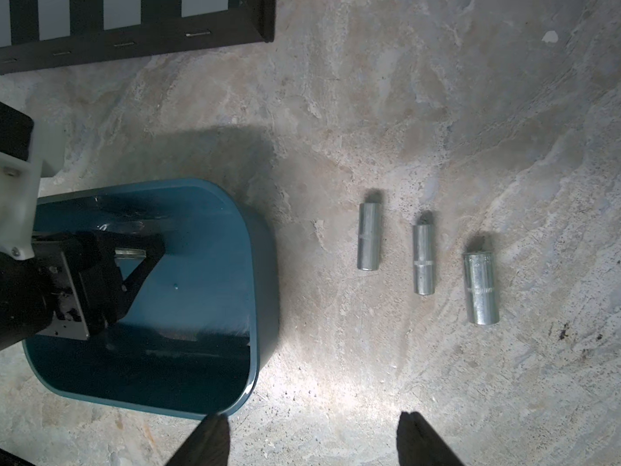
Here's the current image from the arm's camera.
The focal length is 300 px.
Q: lateral delta fingertips to the storage box seen at (198, 292)
Measure in cm. Number only. Positive means right.
A: -10.4
Q: Along the line the hand is pointing, how far ahead of the fingertips does the storage box seen at (198, 292) lie? Measure in cm. Number only.
A: 17.5
